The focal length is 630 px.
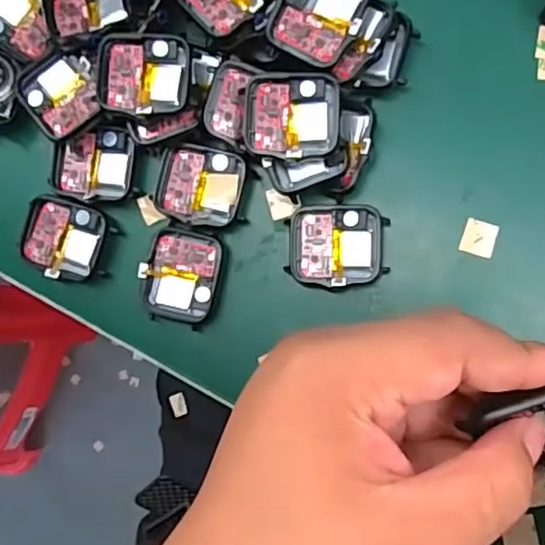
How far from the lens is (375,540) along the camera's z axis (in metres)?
0.16

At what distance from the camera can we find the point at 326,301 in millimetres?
306

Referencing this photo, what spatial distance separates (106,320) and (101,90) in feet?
0.36

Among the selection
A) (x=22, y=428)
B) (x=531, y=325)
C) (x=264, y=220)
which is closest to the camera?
(x=531, y=325)

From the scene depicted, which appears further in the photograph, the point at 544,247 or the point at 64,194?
the point at 64,194

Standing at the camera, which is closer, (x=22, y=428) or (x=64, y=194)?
(x=64, y=194)

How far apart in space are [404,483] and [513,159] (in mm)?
180

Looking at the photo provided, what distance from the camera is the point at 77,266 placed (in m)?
0.32

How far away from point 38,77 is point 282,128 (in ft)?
0.42

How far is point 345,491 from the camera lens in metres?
0.16

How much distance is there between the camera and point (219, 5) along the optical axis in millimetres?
296

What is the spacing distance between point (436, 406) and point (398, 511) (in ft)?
0.18

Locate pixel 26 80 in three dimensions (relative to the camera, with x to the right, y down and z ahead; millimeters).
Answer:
(-118, -92, 319)

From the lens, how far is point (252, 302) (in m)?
0.31

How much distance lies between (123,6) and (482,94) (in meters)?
0.18

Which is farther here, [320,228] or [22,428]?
[22,428]

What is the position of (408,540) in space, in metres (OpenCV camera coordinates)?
(0.036, 0.071, 0.162)

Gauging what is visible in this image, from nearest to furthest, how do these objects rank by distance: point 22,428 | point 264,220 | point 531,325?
point 531,325
point 264,220
point 22,428

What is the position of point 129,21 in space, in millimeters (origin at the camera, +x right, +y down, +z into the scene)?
(-67, -119, 312)

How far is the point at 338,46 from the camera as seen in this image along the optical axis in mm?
283

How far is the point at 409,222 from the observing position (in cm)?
29.8

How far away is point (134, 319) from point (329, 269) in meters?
0.10

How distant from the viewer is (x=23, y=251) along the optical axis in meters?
0.33
